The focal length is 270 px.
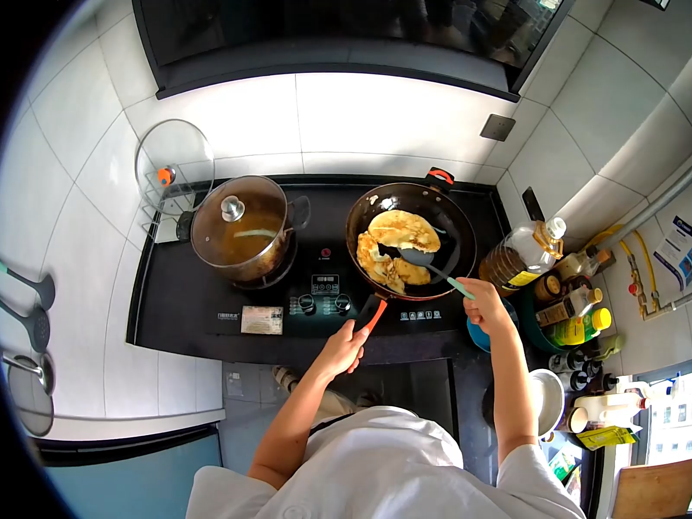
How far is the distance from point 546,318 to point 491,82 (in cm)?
62.5

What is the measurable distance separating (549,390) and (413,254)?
0.58 meters

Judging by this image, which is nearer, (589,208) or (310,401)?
(310,401)

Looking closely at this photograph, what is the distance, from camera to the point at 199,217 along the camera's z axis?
59.1 cm

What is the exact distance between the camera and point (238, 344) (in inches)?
26.99

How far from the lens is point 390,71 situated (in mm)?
442

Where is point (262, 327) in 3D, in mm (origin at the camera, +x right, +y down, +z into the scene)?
(-232, 180, 684)

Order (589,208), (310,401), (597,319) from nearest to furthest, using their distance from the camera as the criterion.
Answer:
1. (310,401)
2. (597,319)
3. (589,208)

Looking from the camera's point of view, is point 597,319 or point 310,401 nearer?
point 310,401

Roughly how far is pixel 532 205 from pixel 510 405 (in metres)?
0.62

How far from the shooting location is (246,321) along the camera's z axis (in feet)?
2.26

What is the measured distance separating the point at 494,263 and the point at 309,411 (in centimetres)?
59.8

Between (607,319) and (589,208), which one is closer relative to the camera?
(607,319)

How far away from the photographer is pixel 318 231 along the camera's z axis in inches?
34.78

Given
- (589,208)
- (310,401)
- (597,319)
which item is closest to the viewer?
(310,401)

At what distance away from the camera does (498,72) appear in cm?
43.2

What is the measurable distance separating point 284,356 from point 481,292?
52.3 cm

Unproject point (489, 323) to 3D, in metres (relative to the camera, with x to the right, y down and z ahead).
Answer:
(0.236, 0.109, 0.387)

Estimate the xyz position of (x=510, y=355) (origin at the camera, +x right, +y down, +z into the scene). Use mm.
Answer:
(251, 152, 335)

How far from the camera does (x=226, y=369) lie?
1414mm

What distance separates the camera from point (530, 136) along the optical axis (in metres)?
0.63

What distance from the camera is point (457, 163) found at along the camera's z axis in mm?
806

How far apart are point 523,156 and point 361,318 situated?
74.3 cm
